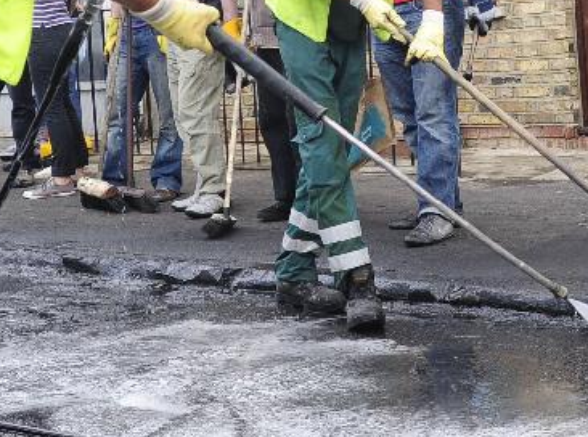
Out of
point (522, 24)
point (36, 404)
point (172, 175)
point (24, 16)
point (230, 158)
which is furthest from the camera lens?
point (522, 24)

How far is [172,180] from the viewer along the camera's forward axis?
33.3 feet

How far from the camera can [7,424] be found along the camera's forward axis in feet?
14.5

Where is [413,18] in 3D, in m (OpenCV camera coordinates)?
(0.59, -0.98, 7.66)

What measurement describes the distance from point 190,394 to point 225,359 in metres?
0.52

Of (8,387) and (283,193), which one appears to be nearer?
(8,387)

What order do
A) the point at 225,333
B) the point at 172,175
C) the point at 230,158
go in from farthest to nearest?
1. the point at 172,175
2. the point at 230,158
3. the point at 225,333

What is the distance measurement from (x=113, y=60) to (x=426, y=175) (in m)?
3.49

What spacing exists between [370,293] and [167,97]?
4.21 metres

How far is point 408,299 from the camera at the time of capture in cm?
632

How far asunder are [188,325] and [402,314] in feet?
2.70

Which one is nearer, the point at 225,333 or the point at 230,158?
the point at 225,333

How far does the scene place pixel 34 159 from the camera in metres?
11.4

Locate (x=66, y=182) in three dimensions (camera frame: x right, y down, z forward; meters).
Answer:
(-1.54, -0.25, 10.71)

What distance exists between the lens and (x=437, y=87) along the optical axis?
7486 millimetres

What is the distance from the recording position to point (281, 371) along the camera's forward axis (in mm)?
5083

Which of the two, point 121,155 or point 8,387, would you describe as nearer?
point 8,387

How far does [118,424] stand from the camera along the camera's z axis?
449 cm

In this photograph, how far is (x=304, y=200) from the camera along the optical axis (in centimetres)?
604

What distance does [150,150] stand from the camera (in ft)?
46.5

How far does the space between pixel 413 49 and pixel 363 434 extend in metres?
2.15

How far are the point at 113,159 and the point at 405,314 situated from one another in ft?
15.3

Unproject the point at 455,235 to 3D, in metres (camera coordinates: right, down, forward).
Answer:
(0.78, 0.08, 7.62)
